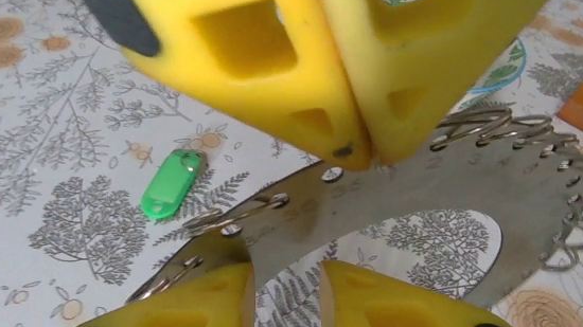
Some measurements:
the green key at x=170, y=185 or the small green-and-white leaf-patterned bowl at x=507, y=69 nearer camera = green key
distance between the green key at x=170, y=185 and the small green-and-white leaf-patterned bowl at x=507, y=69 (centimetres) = 23
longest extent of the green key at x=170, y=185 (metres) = 0.05
